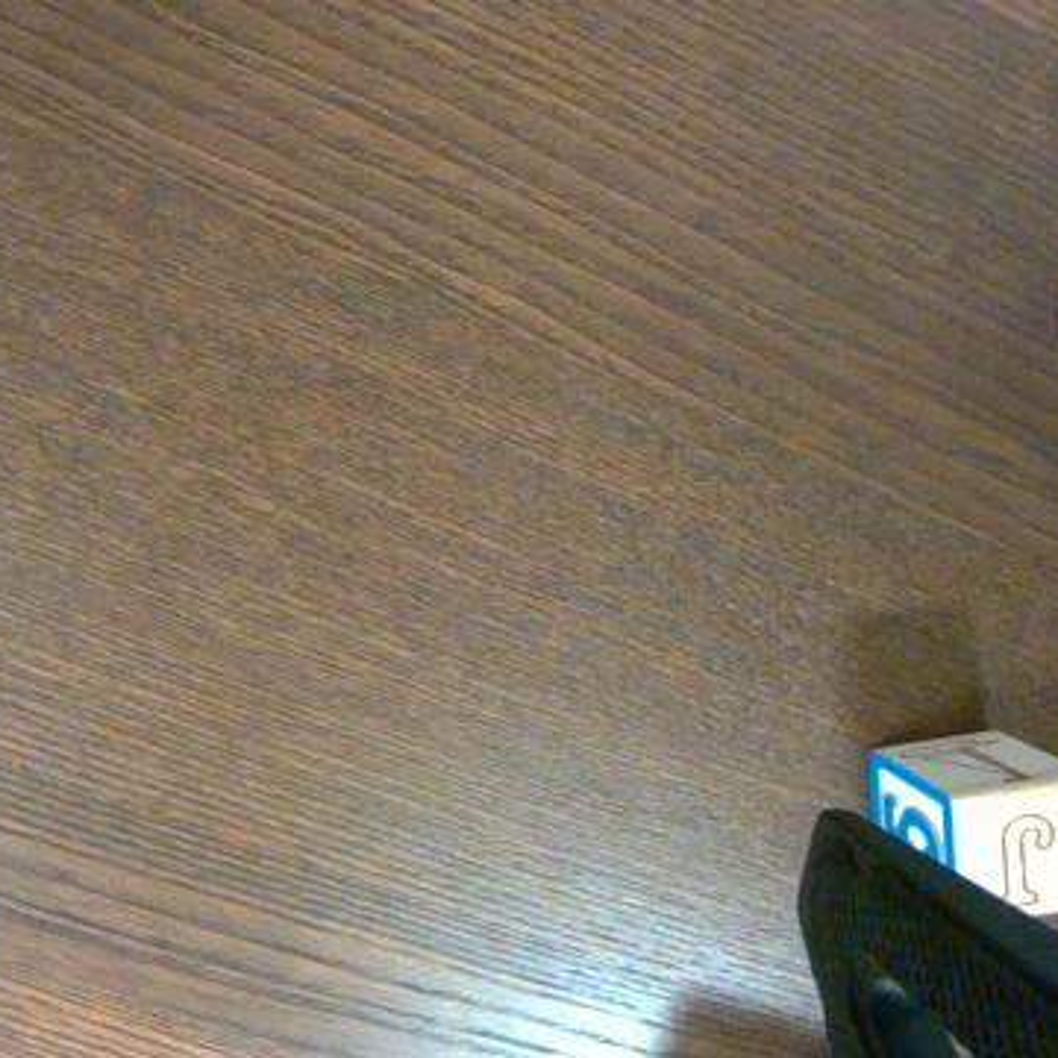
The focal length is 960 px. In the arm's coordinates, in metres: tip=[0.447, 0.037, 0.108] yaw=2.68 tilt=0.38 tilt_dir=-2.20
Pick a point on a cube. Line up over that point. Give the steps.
Cube: at (985, 803)
Going straight down, the gripper lands at: (350, 642)
Error right in the image: about 0.128 m
Error up in the image: about -0.028 m
Image right, in the arm's axes = (cos(yaw), sin(yaw)) = (cos(2.68), sin(2.68)) = (-0.895, 0.445)
Image up, in the arm's axes = (-sin(yaw), cos(yaw)) = (-0.445, -0.895)
Move = error right * image right + error up * image up = 0.128 * (-0.895, 0.445) + (-0.028) * (-0.445, -0.895) = (-0.102, 0.082) m
New position = tip + move = (0.447, 0.037) + (-0.102, 0.082) = (0.345, 0.119) m
Distance to move = sqrt((-0.102)^2 + 0.082^2) = 0.131 m
Already lined up (within 0.02 m)? 0.131 >= 0.02, so no
